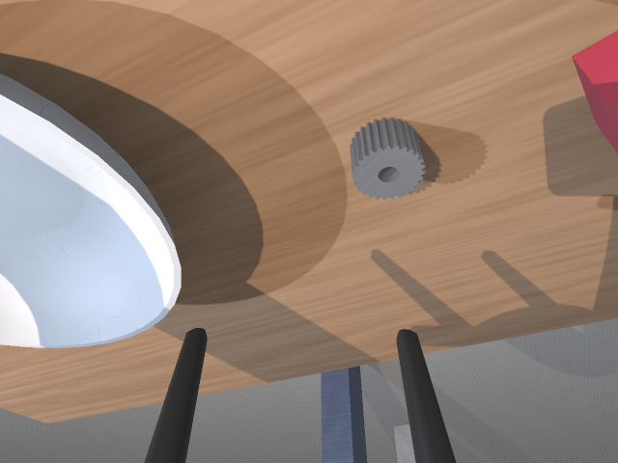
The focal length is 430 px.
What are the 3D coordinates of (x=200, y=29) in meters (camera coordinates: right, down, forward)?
(-0.037, -0.069, 0.148)

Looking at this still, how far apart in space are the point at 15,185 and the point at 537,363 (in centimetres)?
210.8

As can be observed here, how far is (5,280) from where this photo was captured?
236 millimetres

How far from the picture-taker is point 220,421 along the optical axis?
8.238ft

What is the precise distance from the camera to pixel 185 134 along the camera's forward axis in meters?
0.181

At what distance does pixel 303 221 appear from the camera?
223 mm

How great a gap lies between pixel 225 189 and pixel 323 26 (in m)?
0.089

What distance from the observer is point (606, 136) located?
0.546 feet

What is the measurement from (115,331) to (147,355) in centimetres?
12.8

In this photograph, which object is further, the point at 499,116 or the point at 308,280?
the point at 308,280

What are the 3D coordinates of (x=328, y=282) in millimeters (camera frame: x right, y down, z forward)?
(12, 31, 265)

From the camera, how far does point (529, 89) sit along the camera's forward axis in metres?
0.165

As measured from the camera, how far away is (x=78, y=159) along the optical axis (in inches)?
7.33

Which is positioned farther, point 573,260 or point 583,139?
point 573,260

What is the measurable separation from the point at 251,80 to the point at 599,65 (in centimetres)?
12.0

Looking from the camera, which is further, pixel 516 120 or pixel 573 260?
pixel 573 260

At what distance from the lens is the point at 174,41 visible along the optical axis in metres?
0.151
